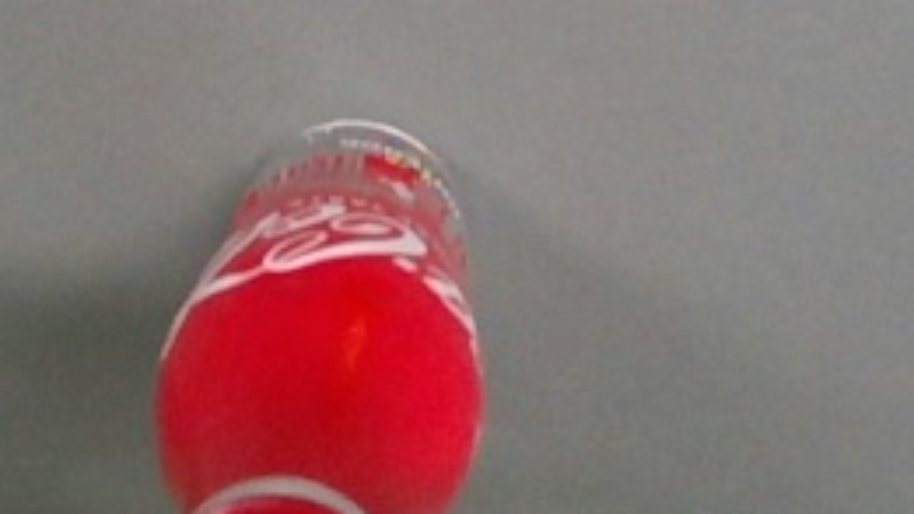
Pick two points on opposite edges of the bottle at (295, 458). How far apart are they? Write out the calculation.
Real size ≈ 4.5 cm
Edges: (157, 449), (468, 471)
Size in the image = √((468 − 157)² + (471 − 449)²) = 312 px
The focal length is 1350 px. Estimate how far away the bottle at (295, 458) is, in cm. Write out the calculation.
Distance = focal length × real size ÷ size in the image = 1350 × 4.5 ÷ 312 = 19.5 cm
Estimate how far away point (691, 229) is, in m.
0.319
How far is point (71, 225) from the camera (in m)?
0.321
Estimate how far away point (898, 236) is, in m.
0.319
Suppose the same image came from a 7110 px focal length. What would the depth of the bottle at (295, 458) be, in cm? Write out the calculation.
Distance = focal length × real size ÷ size in the image = 7110 × 4.5 ÷ 312 = 102.5 cm
